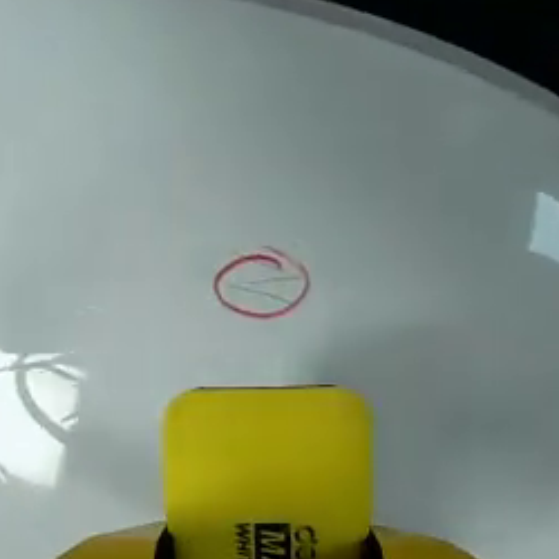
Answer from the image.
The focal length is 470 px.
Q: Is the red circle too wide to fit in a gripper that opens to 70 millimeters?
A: no
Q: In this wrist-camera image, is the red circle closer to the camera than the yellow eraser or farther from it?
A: farther
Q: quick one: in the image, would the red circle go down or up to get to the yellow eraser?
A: down
